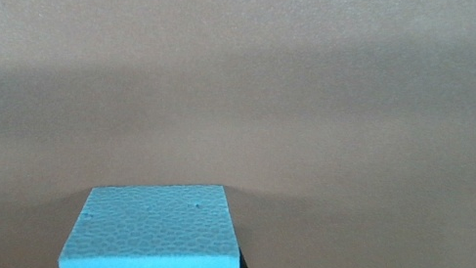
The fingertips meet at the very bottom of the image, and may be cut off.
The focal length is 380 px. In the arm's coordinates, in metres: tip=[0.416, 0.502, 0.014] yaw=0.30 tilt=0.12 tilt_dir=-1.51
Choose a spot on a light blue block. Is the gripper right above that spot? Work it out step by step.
Light blue block: at (151, 234)
Going straight down, the gripper lands at: (157, 261)
Error right in the picture: about 0.000 m
Error up in the picture: about 0.028 m
Picture right, in the arm's axes = (cos(yaw), sin(yaw)) = (cos(0.30), sin(0.30)) = (0.955, 0.296)
Picture up, in the arm's axes = (-sin(yaw), cos(yaw)) = (-0.296, 0.955)
Move = error right * picture right + error up * picture up = 0.000 * (0.955, 0.296) + 0.028 * (-0.296, 0.955) = (-0.008, 0.027) m
New position = tip + move = (0.416, 0.502) + (-0.008, 0.027) = (0.408, 0.529) m
Distance to move = sqrt((-0.008)^2 + 0.027^2) = 0.028 m
Lined up (within 0.02 m)? 0.028 >= 0.02, so no
